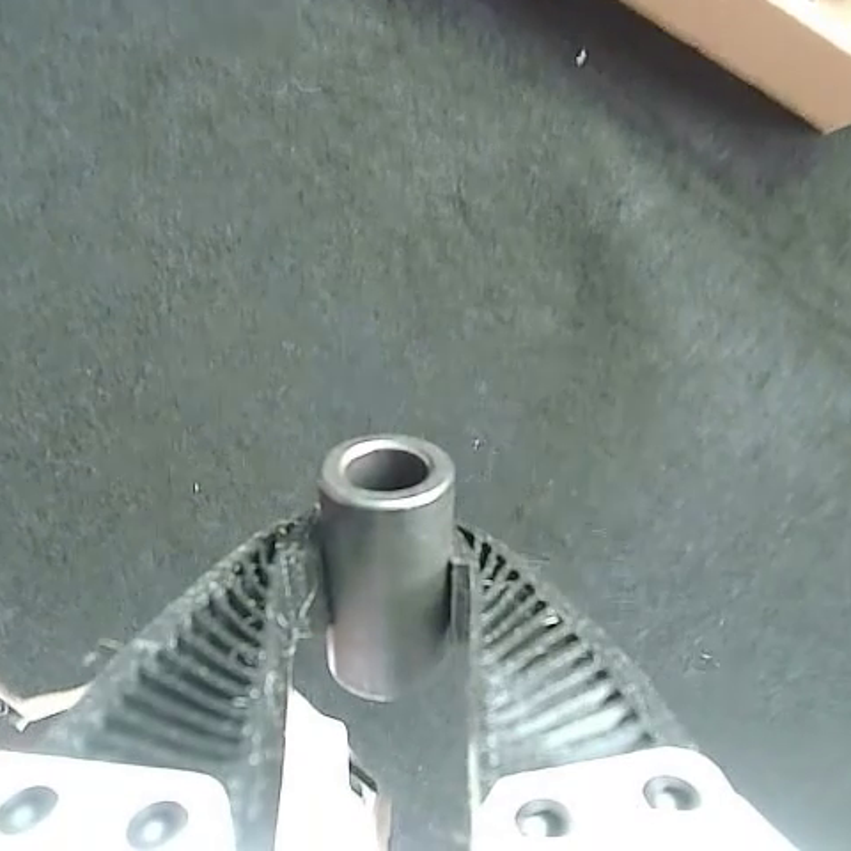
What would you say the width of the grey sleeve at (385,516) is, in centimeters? I'd say 1.8 cm.
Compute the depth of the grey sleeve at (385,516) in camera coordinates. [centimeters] I'd say 10.7 cm.
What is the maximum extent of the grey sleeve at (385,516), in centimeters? Best guess, 4.3 cm.
